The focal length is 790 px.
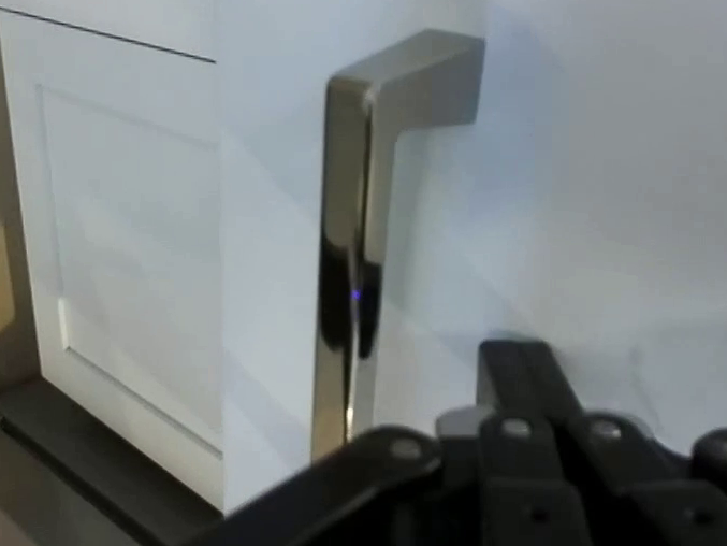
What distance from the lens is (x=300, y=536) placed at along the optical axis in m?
0.098

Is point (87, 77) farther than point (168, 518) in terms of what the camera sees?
No

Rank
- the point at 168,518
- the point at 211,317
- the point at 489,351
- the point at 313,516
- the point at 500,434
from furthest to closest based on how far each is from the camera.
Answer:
1. the point at 168,518
2. the point at 211,317
3. the point at 489,351
4. the point at 500,434
5. the point at 313,516

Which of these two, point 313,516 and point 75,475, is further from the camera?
point 75,475

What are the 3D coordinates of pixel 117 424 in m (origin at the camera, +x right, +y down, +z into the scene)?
(-0.243, 0.149, 0.774)

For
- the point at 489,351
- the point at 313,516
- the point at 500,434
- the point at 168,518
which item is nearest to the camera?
the point at 313,516

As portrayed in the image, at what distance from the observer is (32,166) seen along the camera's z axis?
2.449ft

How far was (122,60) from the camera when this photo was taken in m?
0.594

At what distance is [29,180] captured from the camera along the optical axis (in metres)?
0.759

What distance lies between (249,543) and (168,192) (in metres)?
0.537

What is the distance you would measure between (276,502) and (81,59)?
23.73 inches

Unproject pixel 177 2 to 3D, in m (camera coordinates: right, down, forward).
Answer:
(-0.124, -0.179, 0.534)

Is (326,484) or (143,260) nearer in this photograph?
(326,484)

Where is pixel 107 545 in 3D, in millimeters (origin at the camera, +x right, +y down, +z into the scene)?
(-228, 243, 695)

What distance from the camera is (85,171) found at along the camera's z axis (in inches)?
26.93

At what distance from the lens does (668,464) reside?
11.8 centimetres

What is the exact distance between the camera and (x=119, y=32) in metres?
0.588

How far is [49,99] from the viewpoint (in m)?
0.688

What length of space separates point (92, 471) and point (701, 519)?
0.773m

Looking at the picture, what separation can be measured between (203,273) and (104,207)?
0.437ft

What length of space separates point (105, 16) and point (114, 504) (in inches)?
17.24

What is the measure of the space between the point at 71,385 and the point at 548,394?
0.760 metres

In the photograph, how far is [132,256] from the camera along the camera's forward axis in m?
0.671
